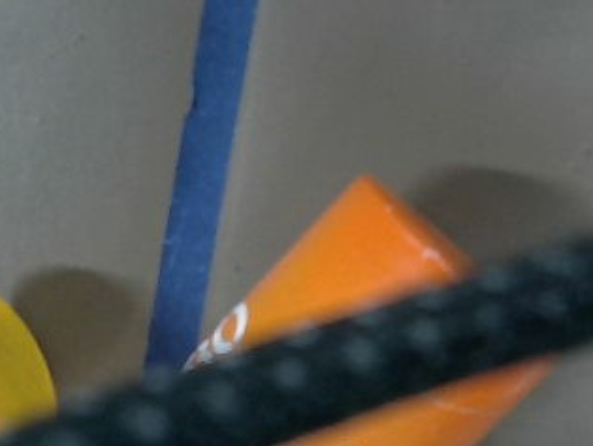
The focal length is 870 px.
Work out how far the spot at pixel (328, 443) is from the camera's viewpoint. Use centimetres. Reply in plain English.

Looks like 12.9cm.

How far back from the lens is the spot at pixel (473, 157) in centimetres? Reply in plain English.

17.4cm, roughly.

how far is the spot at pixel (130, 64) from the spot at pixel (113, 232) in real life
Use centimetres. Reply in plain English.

Close to 3.3cm.

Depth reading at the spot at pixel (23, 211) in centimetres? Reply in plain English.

Around 17.5cm.

